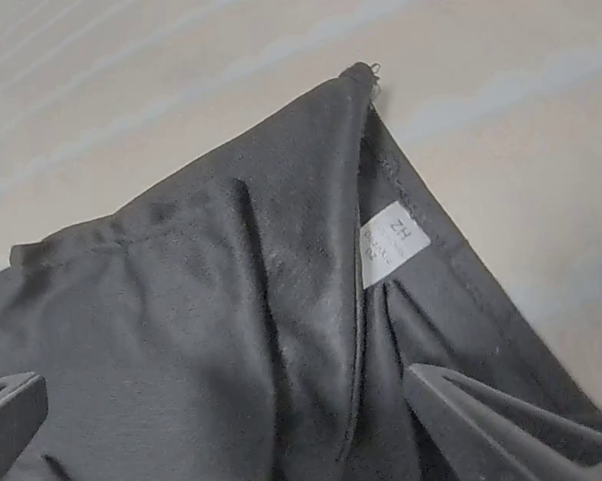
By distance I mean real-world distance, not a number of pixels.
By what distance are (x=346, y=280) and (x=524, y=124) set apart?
89 millimetres

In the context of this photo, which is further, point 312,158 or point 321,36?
point 321,36

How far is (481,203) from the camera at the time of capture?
0.141 metres

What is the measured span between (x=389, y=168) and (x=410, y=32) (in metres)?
0.074

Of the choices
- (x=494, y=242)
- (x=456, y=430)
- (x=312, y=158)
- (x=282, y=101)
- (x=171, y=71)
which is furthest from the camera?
(x=171, y=71)

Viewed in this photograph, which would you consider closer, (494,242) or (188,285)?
(494,242)

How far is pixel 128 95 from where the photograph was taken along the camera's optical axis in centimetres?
23.6

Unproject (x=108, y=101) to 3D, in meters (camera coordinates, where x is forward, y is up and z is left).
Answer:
(0.244, 0.096, 0.132)

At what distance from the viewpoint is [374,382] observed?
0.129m

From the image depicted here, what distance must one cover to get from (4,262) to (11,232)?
0.075 ft

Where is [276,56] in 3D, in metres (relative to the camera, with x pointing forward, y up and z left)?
(0.199, 0.097, 0.010)

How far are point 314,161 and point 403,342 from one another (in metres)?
0.075

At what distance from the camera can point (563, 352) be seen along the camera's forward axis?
11.7 centimetres

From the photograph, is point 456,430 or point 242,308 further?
point 242,308

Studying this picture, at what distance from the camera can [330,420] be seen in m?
0.128

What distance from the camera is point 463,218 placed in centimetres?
14.1

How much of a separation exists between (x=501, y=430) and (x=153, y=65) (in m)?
0.264

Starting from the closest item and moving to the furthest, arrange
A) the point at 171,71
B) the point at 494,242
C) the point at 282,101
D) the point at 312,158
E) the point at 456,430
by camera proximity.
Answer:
the point at 456,430, the point at 494,242, the point at 312,158, the point at 282,101, the point at 171,71

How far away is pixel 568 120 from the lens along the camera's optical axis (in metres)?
0.136

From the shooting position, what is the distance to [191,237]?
17.2 centimetres

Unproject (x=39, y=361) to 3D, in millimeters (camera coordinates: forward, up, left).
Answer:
(175, -67, 130)

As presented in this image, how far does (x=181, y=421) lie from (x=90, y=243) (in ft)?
0.345

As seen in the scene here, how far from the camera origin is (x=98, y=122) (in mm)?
239
